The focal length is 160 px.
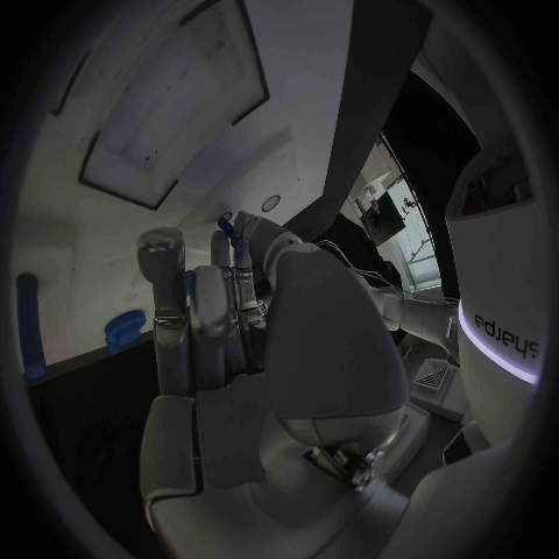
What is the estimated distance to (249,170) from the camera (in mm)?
102

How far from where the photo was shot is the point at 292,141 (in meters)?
0.103

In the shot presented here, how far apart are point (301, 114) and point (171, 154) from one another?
86 mm

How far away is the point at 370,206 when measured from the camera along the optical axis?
1452mm

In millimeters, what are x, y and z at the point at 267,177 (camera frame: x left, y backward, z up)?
(7, -121, 68)

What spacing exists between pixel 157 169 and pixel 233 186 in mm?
65

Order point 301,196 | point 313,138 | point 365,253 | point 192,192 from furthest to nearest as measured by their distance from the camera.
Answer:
1. point 365,253
2. point 301,196
3. point 313,138
4. point 192,192

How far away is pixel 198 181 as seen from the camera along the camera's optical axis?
0.082 m

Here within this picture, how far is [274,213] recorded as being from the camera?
189 mm

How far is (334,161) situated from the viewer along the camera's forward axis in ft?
0.550

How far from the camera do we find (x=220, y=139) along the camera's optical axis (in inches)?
2.70

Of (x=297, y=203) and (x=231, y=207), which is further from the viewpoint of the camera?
(x=297, y=203)

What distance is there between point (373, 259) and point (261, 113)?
1552mm

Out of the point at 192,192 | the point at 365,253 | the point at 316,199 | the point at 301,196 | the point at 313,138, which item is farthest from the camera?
the point at 365,253

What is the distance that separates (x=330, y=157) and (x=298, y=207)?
8.3cm

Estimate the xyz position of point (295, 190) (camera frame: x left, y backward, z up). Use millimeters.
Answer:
(-23, -171, 82)

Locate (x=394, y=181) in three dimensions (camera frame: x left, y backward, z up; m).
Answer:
(-2.094, -2.075, 1.375)

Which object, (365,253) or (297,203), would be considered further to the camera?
(365,253)

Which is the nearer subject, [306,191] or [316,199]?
[306,191]

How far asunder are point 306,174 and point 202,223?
0.387ft

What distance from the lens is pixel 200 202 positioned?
9.8 centimetres

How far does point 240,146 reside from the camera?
80mm

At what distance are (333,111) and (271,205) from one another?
0.098m
